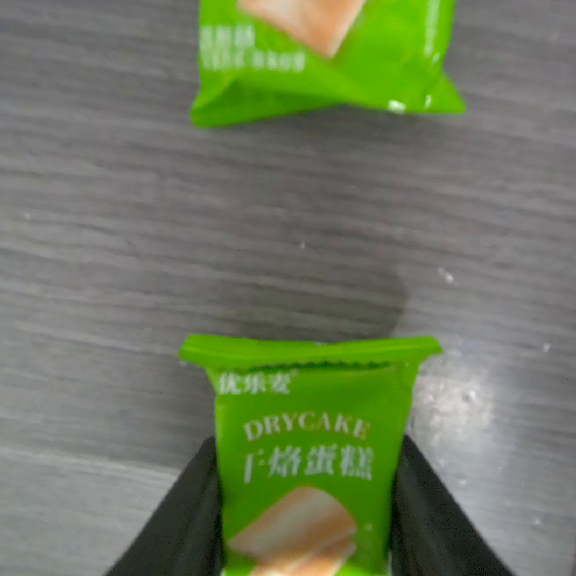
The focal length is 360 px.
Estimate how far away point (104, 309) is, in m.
0.09
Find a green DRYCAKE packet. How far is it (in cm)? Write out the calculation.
Location: (328, 20)
Opposite edges: (199, 34), (450, 34)
Size in pixels = 450 − 199 = 251 px
Real size ≈ 4.3 cm
Depth = focal length × real size ÷ size in pixels = 360 × 4.3 ÷ 251 = 6.2 cm
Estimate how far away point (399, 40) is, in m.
0.06
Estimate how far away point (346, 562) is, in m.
0.07
